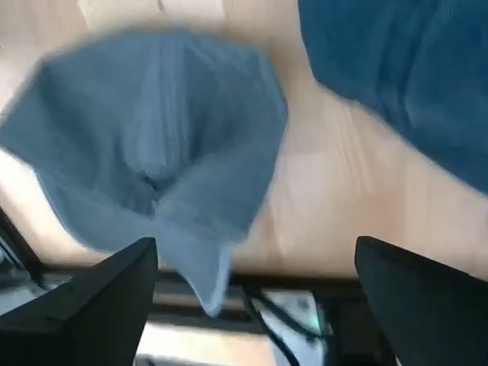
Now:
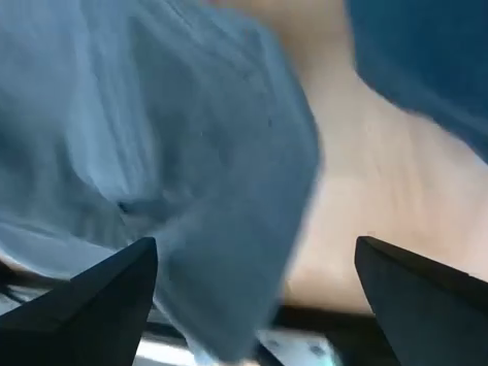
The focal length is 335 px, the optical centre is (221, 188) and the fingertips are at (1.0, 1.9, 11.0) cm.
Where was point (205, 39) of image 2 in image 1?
[226, 61]
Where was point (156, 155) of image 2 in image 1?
[189, 137]
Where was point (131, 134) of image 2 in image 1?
[175, 122]
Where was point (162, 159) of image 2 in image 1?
[192, 140]
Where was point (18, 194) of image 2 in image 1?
[87, 170]
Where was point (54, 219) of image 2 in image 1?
[108, 191]
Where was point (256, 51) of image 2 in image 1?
[257, 66]
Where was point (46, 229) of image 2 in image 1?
[102, 198]
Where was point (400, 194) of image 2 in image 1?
[353, 165]
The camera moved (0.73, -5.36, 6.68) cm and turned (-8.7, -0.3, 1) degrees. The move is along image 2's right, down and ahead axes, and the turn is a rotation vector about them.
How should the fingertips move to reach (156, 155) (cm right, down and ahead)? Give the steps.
In image 1: (189, 137)
Lens distortion: small
Corrected for the turn = (189, 137) rotated by (8.7, 0.3, -1) degrees = (188, 84)
Parallax in y = 84 − 155 = -71 px
Pixels from centre = 84 − 188 = -104 px
Depth = (focal length × move down − pixels from centre × move ahead) / parallax = (335 × (-5.36) − (-104) × 6.68) / (-71) = (-1795.6 − (-694.72)) / (-71) = -1100.88 / (-71) = 15.5 cm
Right of the camera = (x − centre x) × depth / focal length = (156 − 221) × 15.5 / 335 = -3.0 cm
Down from the camera = (y − centre y) × depth / focal length = (155 − 188) × 15.5 / 335 = -1.5 cm
From the fingertips = (right, down, depth) − fingertips = (-3.0, -1.5, 15.5) − (1.0, 1.9, 11.0) = (-4.0, -3.4, 4.5) cm
If I closed now, would that point be between the fingertips? no
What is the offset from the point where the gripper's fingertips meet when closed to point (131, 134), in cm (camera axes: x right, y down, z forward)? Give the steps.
In image 1: (175, 122)
Lens distortion: small
Corrected for the turn = (175, 122) rotated by (8.7, 0.3, -1) degrees = (173, 68)
Parallax in y = 68 − 134 = -66 px
Pixels from centre = 68 − 188 = -120 px
Depth = (focal length × move down − pixels from centre × move ahead) / parallax = (335 × (-5.36) − (-120) × 6.68) / (-66) = (-1795.6 − (-801.6)) / (-66) = -994 / (-66) = 15.1 cm
Right of the camera = (x − centre x) × depth / focal length = (131 − 221) × 15.1 / 335 = -4.1 cm
Down from the camera = (y − centre y) × depth / focal length = (134 − 188) × 15.1 / 335 = -2.4 cm
From the fingertips = (right, down, depth) − fingertips = (-4.1, -2.4, 15.1) − (1.0, 1.9, 11.0) = (-5.1, -4.3, 4.1) cm
If I closed now, would that point be between the fingertips? no
